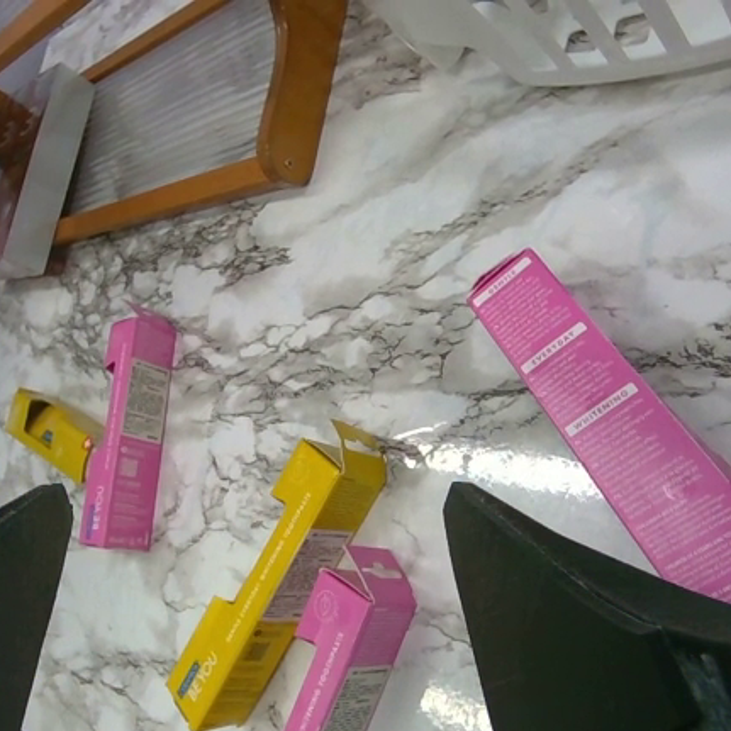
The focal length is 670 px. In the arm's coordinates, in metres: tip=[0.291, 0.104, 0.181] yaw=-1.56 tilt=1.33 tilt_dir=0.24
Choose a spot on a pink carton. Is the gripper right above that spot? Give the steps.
Pink carton: at (704, 533)
Where the gripper would land: (558, 568)
Error right in the picture ≈ 0.061 m
Error up in the picture ≈ 0.000 m
Picture right, in the arm's axes = (cos(yaw), sin(yaw)) = (cos(-1.56), sin(-1.56)) = (0.011, -1.000)
Picture up, in the arm's axes = (-sin(yaw), cos(yaw)) = (1.000, 0.011)
Move = error right × picture right + error up × picture up = 0.061 × (0.011, -1.000) + 0.000 × (1.000, 0.011) = (0.001, -0.061) m
Target = tip + move = (0.291, 0.104) + (0.001, -0.061) = (0.292, 0.043) m
Length of the move = √(0.001² + (-0.061)²) = 0.061 m
Lined up (within 0.02 m)? 0.061 ≥ 0.02, so no
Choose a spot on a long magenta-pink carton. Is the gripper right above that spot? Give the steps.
Long magenta-pink carton: at (124, 467)
Where the gripper would land: (558, 568)
Error right in the picture ≈ -0.263 m
Error up in the picture ≈ 0.091 m
Picture right, in the arm's axes = (cos(yaw), sin(yaw)) = (cos(-1.56), sin(-1.56)) = (0.011, -1.000)
Picture up, in the arm's axes = (-sin(yaw), cos(yaw)) = (1.000, 0.011)
Move = error right × picture right + error up × picture up = -0.263 × (0.011, -1.000) + 0.091 × (1.000, 0.011) = (0.088, 0.264) m
Target = tip + move = (0.291, 0.104) + (0.088, 0.264) = (0.379, 0.368) m
Length of the move = √(0.088² + 0.264²) = 0.278 m
Lined up (within 0.02 m)? 0.278 ≥ 0.02, so no
